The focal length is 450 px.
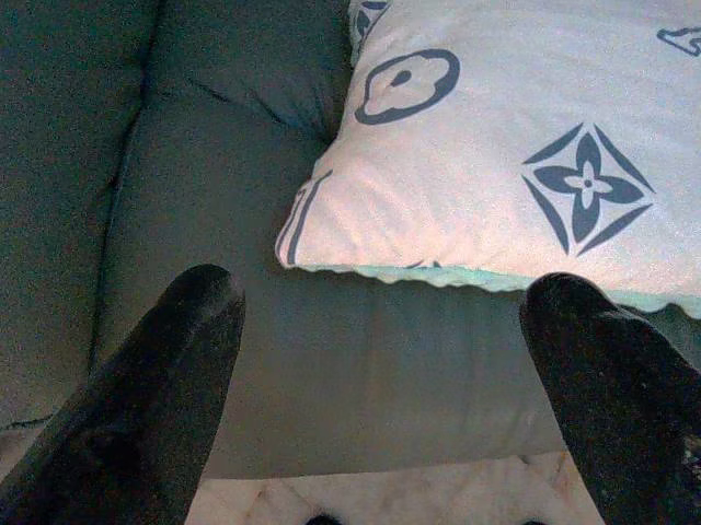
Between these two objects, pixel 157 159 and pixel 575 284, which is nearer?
pixel 575 284

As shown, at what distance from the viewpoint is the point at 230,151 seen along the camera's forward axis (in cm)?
27.4

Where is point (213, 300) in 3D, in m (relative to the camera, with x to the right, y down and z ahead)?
(-0.027, 0.007, 0.086)

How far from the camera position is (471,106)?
8.48 inches

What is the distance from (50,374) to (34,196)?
0.273ft

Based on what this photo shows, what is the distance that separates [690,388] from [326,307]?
191mm

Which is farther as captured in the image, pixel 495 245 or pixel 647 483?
pixel 495 245

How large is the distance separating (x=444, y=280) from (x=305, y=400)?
0.328 ft

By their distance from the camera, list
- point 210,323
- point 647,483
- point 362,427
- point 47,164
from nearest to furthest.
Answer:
point 647,483 < point 210,323 < point 47,164 < point 362,427

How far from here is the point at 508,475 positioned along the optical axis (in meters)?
0.649

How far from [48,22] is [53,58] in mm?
19

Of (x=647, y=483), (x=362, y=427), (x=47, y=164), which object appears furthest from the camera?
(x=362, y=427)

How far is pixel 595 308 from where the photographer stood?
81mm

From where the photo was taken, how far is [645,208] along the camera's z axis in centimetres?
20.9

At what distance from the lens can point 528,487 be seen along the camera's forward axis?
645 millimetres

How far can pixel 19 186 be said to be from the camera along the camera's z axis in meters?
0.193

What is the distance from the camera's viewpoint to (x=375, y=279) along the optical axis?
24.9 centimetres

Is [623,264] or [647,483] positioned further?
[623,264]

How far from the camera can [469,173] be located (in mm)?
211

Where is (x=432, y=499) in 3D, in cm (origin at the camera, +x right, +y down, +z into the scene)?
(11.5, 34.2, 63.3)

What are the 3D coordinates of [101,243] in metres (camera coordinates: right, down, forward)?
(-0.135, -0.010, 0.238)

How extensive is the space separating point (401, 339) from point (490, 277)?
0.192 feet

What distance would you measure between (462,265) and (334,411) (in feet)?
0.353
